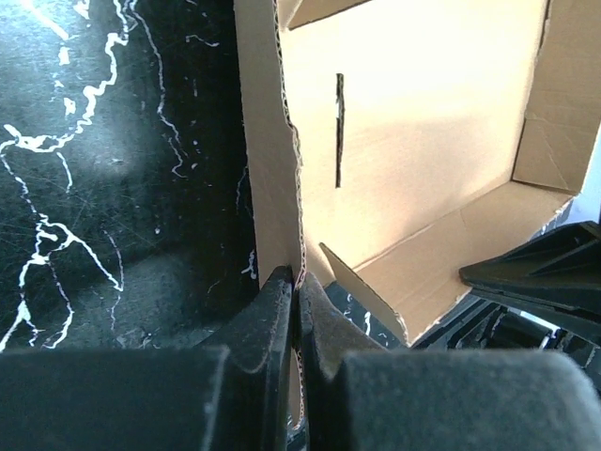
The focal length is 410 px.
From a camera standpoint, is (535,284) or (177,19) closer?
(177,19)

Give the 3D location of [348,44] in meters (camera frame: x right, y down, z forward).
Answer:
(0.024, -0.088, 0.198)

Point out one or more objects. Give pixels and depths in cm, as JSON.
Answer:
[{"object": "slit", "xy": [340, 132], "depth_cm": 21.2}]

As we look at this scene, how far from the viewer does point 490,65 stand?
11.80 inches

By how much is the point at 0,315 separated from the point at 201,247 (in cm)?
7.4

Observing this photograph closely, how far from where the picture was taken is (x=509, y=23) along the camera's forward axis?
299 millimetres

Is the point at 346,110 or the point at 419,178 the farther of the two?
the point at 419,178

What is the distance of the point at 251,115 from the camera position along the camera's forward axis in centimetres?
15.1

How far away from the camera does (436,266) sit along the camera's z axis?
0.272 metres

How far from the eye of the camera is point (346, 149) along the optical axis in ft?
0.719

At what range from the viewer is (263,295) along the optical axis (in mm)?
114

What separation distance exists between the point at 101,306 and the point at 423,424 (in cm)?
15.2

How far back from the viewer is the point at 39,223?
13.1 centimetres

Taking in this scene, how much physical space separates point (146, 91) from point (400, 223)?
0.190 m

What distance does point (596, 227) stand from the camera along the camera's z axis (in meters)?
0.247

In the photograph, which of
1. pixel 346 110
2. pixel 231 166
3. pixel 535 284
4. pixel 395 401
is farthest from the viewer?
pixel 535 284

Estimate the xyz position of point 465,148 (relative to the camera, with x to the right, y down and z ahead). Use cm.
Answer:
(12.7, -5.9, 31.2)

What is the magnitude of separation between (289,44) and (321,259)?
113mm
